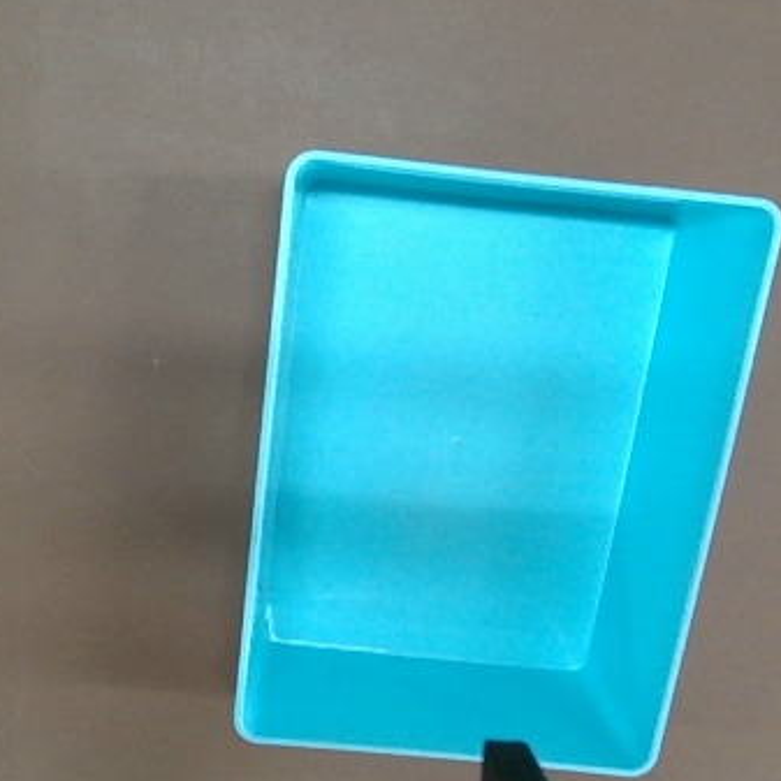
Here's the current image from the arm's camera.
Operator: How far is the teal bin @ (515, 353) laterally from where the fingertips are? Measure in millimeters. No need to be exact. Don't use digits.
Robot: One hundred fifty-four millimetres to the right
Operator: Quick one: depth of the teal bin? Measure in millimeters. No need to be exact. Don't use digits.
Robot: Five hundred forty-six millimetres
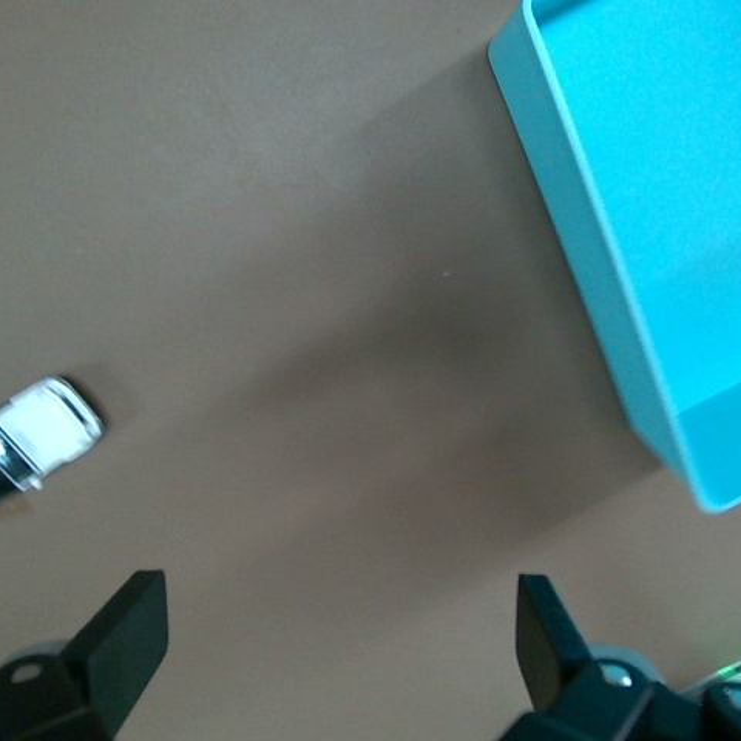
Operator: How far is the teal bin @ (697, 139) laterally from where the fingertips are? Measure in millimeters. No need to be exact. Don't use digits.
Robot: Two hundred twenty-one millimetres to the right
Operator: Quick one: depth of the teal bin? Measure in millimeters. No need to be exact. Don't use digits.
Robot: Three hundred ninety-six millimetres
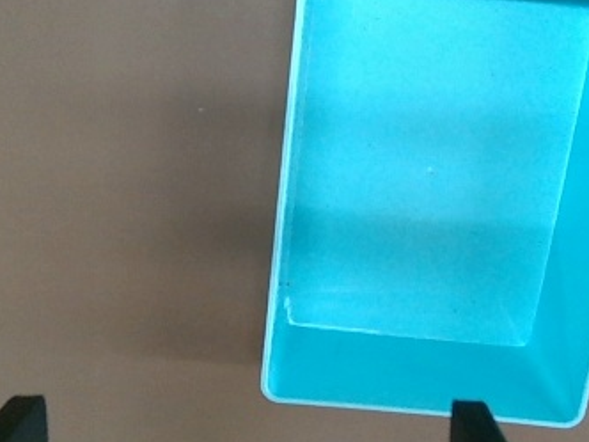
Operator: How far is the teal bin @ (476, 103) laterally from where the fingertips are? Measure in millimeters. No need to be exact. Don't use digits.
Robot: One hundred fifty-four millimetres to the right
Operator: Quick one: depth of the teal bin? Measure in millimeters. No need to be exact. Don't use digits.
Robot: Five hundred forty-six millimetres
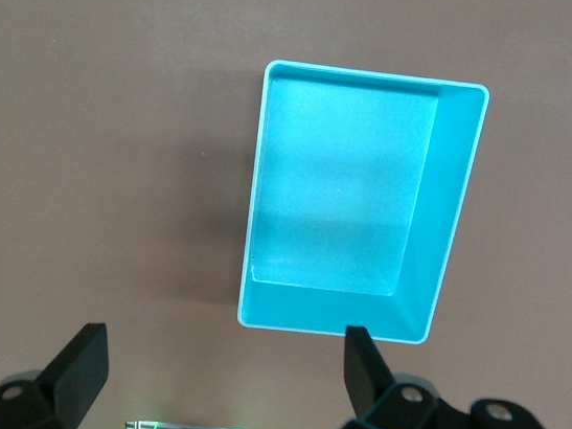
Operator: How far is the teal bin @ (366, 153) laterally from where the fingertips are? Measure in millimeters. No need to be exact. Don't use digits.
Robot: One hundred sixty-three millimetres to the right
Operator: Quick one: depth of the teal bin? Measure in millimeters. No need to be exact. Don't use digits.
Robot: Five hundred forty-six millimetres
